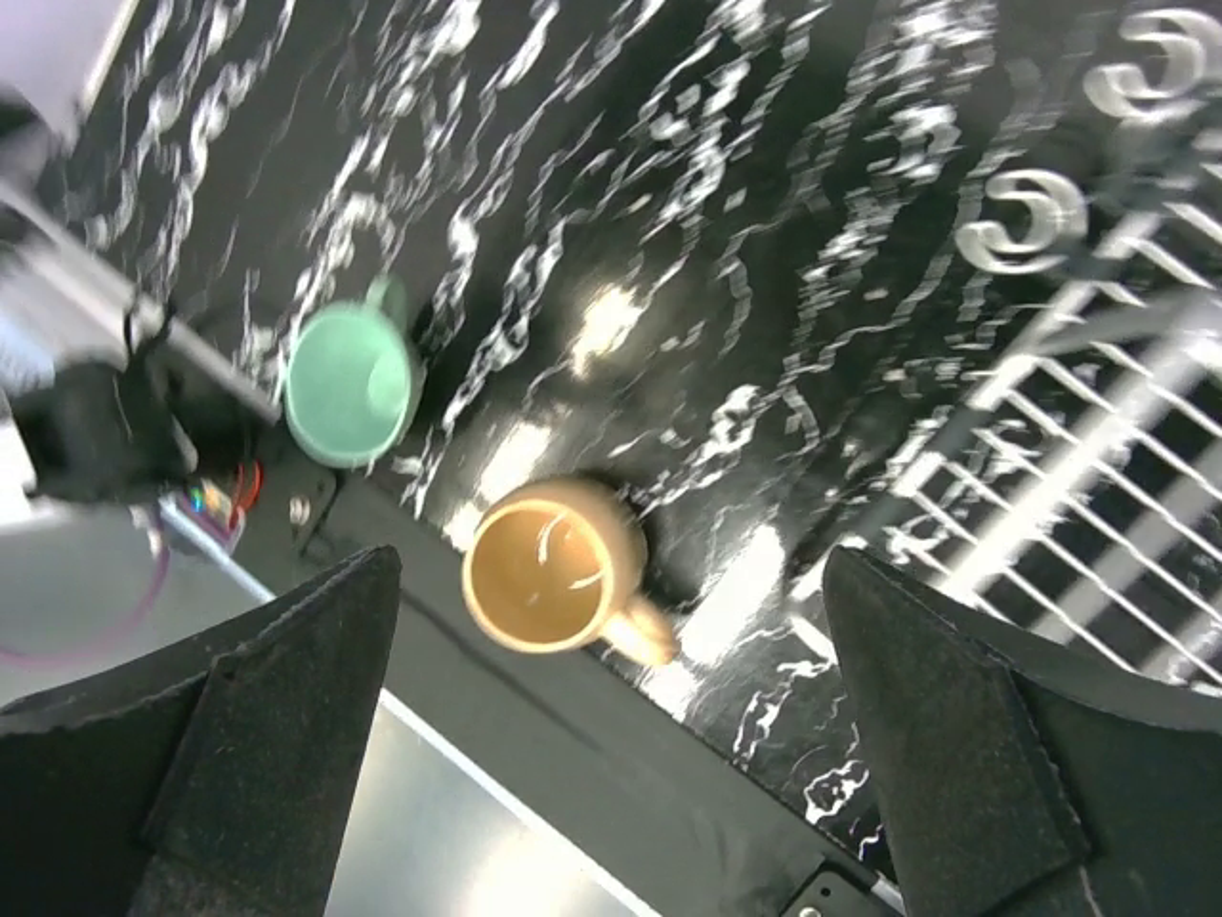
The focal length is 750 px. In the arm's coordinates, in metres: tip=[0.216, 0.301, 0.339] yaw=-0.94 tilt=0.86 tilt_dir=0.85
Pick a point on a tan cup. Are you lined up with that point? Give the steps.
Tan cup: pixel (554, 564)
Where the gripper would land, going straight down: (746, 475)
Gap right in the picture ≈ -0.120 m
Gap up in the picture ≈ -0.057 m
Picture right, in the arm's axes = (cos(yaw), sin(yaw)) = (cos(-0.94), sin(-0.94)) = (0.590, -0.808)
Picture up, in the arm's axes = (-sin(yaw), cos(yaw)) = (0.808, 0.590)
Move = gap right * picture right + gap up * picture up = -0.120 * (0.590, -0.808) + (-0.057) * (0.808, 0.590) = (-0.117, 0.063) m
New position = tip + move = (0.216, 0.301) + (-0.117, 0.063) = (0.099, 0.364) m
Distance to move = sqrt((-0.117)^2 + 0.063^2) = 0.133 m
Lined up (within 0.02 m)? 0.133 >= 0.02, so no
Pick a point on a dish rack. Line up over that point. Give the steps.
Dish rack: pixel (1058, 505)
Where the gripper would land, going straight down: (746, 475)
Gap right in the picture ≈ 0.178 m
Gap up in the picture ≈ -0.017 m
Picture right, in the arm's axes = (cos(yaw), sin(yaw)) = (cos(-0.94), sin(-0.94)) = (0.590, -0.808)
Picture up, in the arm's axes = (-sin(yaw), cos(yaw)) = (0.808, 0.590)
Move = gap right * picture right + gap up * picture up = 0.178 * (0.590, -0.808) + (-0.017) * (0.808, 0.590) = (0.091, -0.154) m
New position = tip + move = (0.216, 0.301) + (0.091, -0.154) = (0.307, 0.147) m
Distance to move = sqrt(0.091^2 + (-0.154)^2) = 0.179 m
Lined up to begin with (within 0.02 m)? 0.179 >= 0.02, so no
